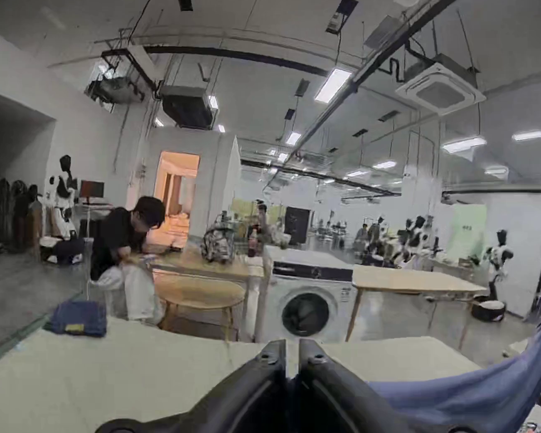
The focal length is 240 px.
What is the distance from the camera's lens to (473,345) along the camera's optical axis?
6.256ft

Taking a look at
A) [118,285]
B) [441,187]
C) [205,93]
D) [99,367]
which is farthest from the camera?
[441,187]

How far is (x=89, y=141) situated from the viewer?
4316 mm

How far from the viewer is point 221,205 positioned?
640.6cm

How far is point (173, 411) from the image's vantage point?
473 mm

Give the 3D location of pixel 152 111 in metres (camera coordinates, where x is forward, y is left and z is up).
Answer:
(5.637, 3.232, 2.917)

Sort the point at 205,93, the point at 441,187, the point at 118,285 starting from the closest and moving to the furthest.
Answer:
the point at 118,285
the point at 205,93
the point at 441,187

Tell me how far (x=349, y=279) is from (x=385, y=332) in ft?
5.232

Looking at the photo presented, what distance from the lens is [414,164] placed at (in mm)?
6211

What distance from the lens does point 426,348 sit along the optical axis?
0.945m

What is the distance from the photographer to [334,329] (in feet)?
5.139

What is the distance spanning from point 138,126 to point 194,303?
557.3 cm

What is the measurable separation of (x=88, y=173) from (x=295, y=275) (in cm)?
546.0

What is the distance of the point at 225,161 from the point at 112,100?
355.0 centimetres

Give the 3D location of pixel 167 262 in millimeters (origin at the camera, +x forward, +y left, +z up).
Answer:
(1484, 696, -296)

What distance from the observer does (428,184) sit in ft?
19.978

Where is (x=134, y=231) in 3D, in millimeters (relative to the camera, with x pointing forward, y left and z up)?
(1498, 955, -89)

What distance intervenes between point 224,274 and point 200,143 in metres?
5.584

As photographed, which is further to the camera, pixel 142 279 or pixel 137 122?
pixel 137 122

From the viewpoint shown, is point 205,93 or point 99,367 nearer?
point 99,367

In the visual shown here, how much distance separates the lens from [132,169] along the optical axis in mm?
5371

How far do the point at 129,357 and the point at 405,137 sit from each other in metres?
8.494

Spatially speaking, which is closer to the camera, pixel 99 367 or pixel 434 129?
pixel 99 367
